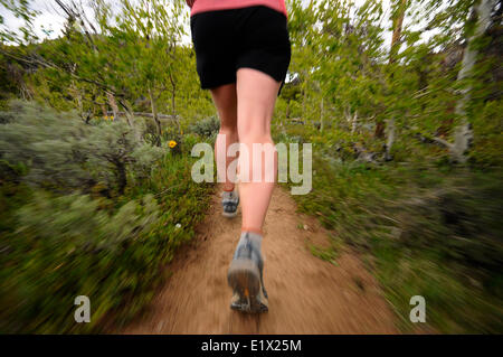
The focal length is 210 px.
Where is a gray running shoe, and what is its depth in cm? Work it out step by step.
Location: (247, 279)
Edge pixels: (245, 234), (250, 312)
Size in the image = sqrt((250 - 245)^2 + (312 - 234)^2) = 78 px
True size ≈ 24.0 cm
Depth = focal length * true size / size in the image = 210 * 24.0 / 78 = 64.6 cm
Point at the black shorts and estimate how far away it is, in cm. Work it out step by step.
Location: (239, 44)
Edge pixels: (195, 48), (288, 39)
Size in the image = sqrt((288 - 195)^2 + (48 - 39)^2) = 93 px
True size ≈ 33.0 cm
Depth = focal length * true size / size in the image = 210 * 33.0 / 93 = 74.5 cm
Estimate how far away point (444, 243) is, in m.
0.900
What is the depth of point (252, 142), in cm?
73.8
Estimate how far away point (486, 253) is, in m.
0.809
